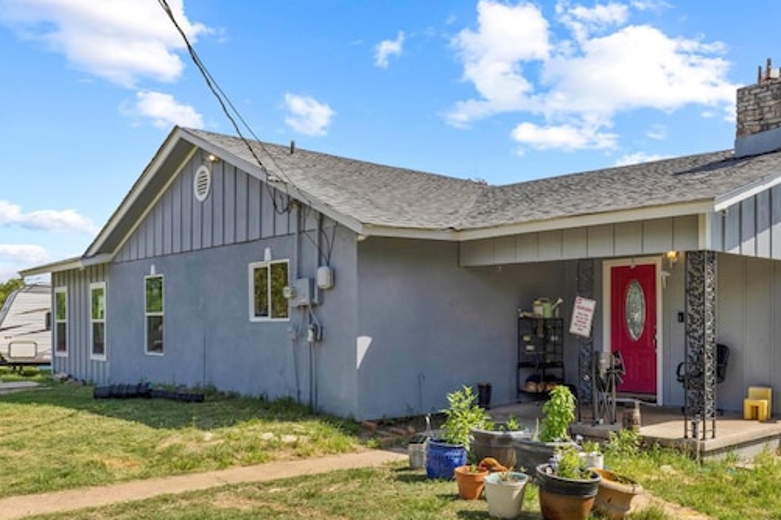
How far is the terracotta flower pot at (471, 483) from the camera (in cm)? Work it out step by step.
Edge pixels: (471, 465), (471, 500)
Real size ≈ 28.6 cm
Apparent size = 500 - 465 = 35 px
Focal length ≈ 690 px
Depth = focal length * real size / apparent size = 690 * 28.6 / 35 = 563.8 cm
